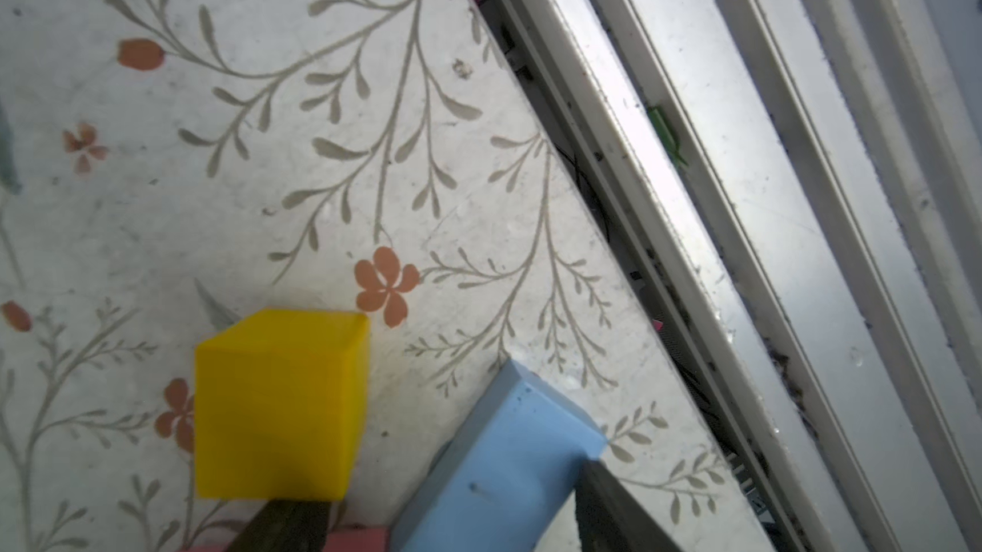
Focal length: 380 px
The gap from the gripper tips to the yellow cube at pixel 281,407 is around 5 cm.
